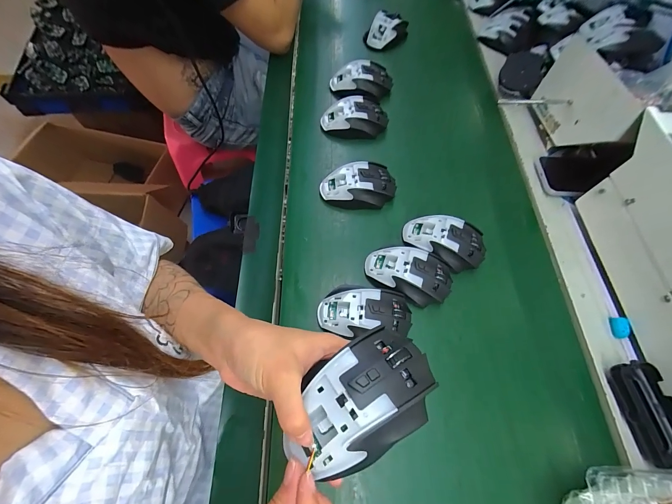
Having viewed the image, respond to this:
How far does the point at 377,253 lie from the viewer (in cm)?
42.6

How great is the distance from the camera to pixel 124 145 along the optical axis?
1.39 meters

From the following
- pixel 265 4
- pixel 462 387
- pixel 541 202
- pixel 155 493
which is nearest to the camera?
pixel 155 493

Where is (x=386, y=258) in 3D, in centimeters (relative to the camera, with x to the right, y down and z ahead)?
(7.0, 1.0, 41.7)

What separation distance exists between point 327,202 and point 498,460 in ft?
1.30

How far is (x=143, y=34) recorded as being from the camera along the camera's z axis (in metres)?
0.58

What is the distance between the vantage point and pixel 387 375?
0.673 ft

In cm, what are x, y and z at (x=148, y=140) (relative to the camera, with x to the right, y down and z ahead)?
(-83.5, -49.9, 134.9)

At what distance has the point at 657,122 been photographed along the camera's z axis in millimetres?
366

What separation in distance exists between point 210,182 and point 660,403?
826mm

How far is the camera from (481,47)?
0.67 metres

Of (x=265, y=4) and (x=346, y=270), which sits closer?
(x=346, y=270)

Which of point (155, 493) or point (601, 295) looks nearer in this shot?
point (155, 493)

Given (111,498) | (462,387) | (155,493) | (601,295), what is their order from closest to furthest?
(111,498) < (155,493) < (462,387) < (601,295)

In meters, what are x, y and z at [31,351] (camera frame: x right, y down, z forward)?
(-0.175, 0.057, 0.174)

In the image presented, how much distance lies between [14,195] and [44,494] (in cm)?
18.6

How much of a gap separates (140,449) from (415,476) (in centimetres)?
27.6

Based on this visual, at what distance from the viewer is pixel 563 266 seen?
0.45 metres

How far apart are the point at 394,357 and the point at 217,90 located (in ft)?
2.68

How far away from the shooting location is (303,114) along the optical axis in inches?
31.58

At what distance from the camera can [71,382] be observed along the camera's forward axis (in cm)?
19.4

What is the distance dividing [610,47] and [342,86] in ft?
1.56

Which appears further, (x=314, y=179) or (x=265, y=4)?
(x=265, y=4)
